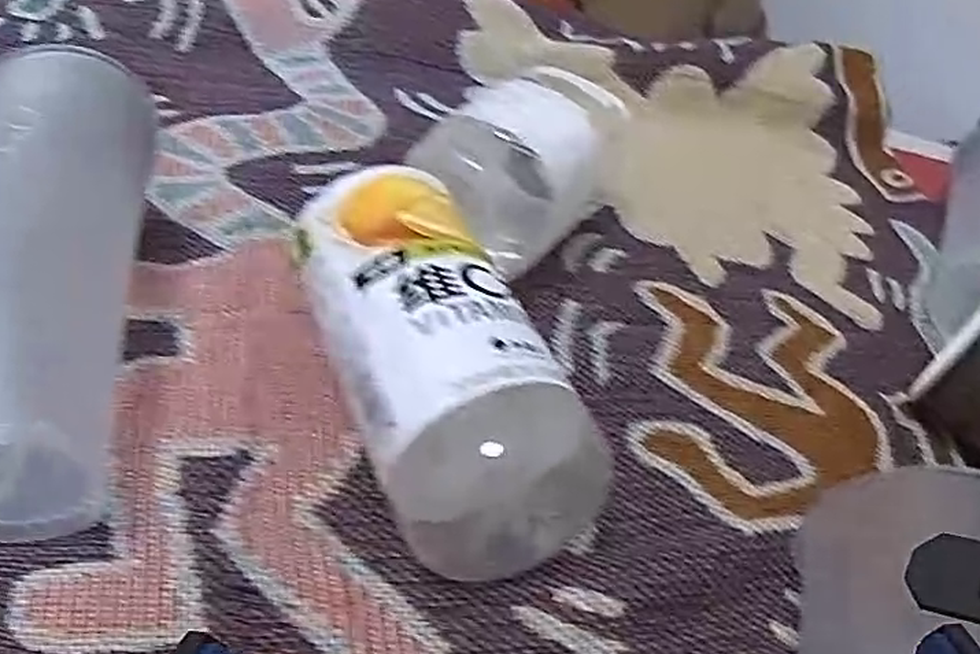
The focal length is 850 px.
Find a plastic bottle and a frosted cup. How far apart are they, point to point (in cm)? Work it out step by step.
Plastic bottle: at (491, 459), depth ≈ 22.0 cm
Frosted cup: at (50, 156), depth ≈ 22.5 cm
Offset in the image plane ≈ 17.4 cm
Depth offset = 22.5 − 22.0 = 0.5 cm
Distance = √(offset in the image plane² + depth offset²) = √(17.4² + 0.5²) = 17.4 cm
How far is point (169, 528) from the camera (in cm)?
22.9
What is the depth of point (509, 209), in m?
0.32
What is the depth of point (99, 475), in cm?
20.7
